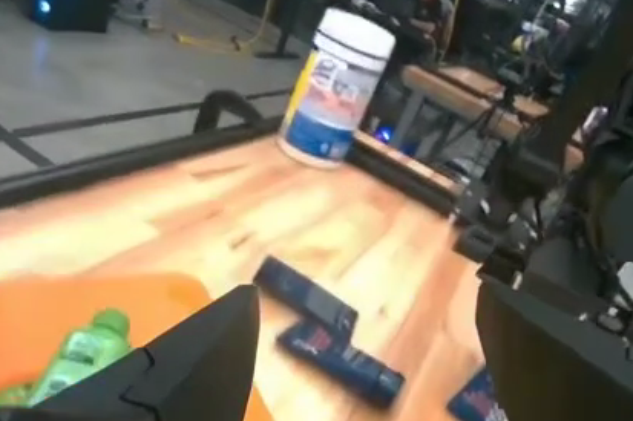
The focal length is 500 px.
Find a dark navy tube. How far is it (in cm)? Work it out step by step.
Position in the image: (359, 372)
Edges: (287, 329), (396, 394)
Apparent size = √((396 − 287)² + (394 − 329)²) = 127 px
Actual size ≈ 10.2 cm
Depth = focal length × actual size ÷ apparent size = 500 × 10.2 ÷ 127 = 40.2 cm
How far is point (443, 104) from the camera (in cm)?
201.6
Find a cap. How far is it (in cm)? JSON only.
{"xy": [109, 320], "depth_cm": 29.1}
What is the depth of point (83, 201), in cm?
46.3
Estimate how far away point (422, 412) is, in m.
0.401
